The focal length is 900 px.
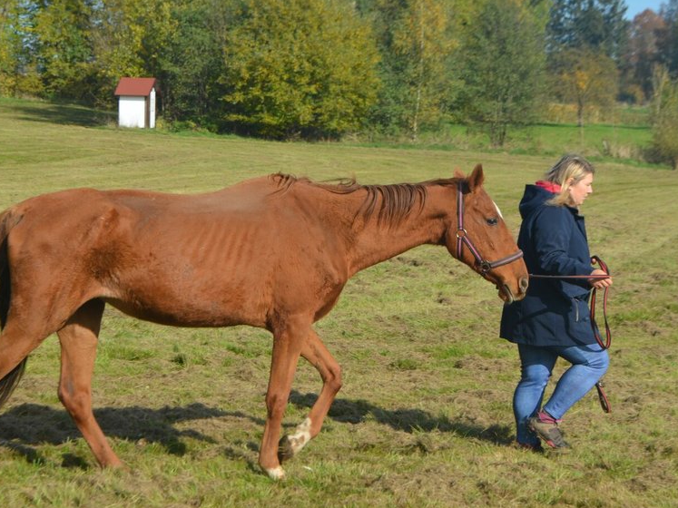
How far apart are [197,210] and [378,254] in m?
1.36

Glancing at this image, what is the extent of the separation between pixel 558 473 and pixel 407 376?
9.95 feet

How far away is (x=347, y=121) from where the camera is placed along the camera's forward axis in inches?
2035

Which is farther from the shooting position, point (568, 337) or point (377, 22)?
point (377, 22)

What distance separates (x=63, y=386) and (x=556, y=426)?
11.6ft

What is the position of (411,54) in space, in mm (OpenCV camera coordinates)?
(4573, -12555, 56937)

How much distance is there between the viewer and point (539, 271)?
21.9ft

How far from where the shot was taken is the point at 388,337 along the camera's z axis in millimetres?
10768

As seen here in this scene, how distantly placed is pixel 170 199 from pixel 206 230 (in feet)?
1.29

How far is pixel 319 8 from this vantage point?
166ft

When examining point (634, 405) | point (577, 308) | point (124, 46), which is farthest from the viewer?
point (124, 46)

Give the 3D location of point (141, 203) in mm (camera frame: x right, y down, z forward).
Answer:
(-1334, -340, 6056)

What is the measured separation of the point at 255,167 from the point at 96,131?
15.0 m

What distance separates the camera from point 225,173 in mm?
30441

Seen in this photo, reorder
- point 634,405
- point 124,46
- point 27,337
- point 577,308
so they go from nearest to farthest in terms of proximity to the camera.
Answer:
point 27,337
point 577,308
point 634,405
point 124,46

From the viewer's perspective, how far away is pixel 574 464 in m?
6.45

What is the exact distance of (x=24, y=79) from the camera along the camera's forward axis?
63805 millimetres

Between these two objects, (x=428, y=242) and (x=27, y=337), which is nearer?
(x=27, y=337)

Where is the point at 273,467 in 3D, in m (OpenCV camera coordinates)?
(-0.43, 1.41, 5.98)

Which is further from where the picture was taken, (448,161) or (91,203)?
(448,161)

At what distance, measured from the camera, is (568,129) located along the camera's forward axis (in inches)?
2858

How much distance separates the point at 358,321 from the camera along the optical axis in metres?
11.5

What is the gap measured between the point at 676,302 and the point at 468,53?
4882 centimetres
